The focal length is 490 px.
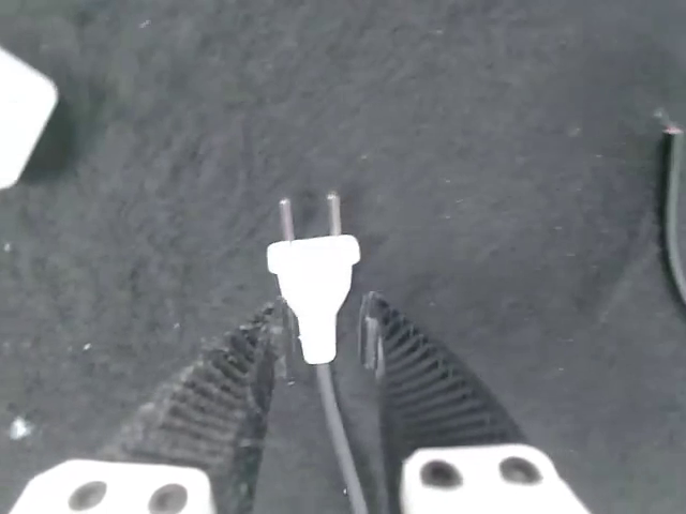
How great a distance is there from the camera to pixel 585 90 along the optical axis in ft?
0.446

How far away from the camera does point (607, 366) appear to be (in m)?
0.162

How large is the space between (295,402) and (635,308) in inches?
4.43

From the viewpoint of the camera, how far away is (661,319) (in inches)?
6.27

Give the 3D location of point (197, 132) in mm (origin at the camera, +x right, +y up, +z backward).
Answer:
(-37, 31, -128)

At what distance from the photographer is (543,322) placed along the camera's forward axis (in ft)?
0.507

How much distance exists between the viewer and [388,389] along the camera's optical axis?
3.73 inches

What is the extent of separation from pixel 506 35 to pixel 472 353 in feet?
0.306

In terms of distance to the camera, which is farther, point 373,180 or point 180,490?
point 373,180

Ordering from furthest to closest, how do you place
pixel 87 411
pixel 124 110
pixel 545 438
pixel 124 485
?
pixel 545 438 > pixel 87 411 > pixel 124 110 > pixel 124 485

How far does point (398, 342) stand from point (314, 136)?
60mm

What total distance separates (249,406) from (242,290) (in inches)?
2.13

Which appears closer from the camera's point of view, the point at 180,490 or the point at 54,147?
the point at 180,490

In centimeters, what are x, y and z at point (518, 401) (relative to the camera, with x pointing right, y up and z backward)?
(6.0, -5.0, -16.2)

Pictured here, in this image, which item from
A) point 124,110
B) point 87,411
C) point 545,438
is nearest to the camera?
point 124,110

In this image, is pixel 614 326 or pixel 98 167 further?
pixel 614 326

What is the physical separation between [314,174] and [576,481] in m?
0.143

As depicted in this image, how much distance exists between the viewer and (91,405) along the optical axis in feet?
0.477

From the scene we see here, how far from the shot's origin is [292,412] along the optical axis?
0.504 feet

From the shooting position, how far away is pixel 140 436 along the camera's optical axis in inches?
3.23

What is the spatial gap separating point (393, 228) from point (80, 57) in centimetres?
9.2

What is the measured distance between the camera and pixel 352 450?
0.160m

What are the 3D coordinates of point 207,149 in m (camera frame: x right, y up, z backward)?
(-0.034, 0.027, -0.130)
